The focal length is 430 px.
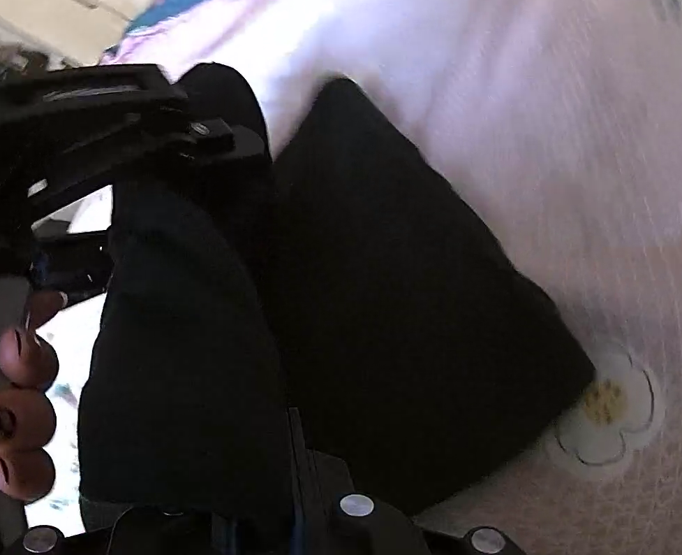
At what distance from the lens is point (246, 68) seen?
49.3 cm

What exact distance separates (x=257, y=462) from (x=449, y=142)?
0.562ft

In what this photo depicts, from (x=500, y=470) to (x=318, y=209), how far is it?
0.465 feet

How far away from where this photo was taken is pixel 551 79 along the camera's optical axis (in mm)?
170

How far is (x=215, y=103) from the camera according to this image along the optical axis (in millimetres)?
178

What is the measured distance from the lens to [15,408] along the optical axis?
82 mm

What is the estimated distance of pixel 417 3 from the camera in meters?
0.28

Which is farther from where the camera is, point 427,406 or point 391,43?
point 391,43

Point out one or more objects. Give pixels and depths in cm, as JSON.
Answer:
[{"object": "printed white flower", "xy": [605, 407], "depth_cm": 9.6}]

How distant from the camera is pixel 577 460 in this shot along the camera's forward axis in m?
0.09

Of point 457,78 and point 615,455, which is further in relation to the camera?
point 457,78

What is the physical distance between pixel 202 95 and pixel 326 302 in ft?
0.36

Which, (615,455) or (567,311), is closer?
(615,455)

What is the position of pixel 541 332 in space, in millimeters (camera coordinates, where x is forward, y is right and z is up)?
(113, 58, -14)

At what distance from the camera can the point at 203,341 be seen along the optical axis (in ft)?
0.29

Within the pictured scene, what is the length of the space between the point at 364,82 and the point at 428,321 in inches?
8.30

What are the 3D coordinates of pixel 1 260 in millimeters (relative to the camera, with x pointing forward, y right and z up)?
(88, -89, 7)

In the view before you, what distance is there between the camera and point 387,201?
0.580 feet
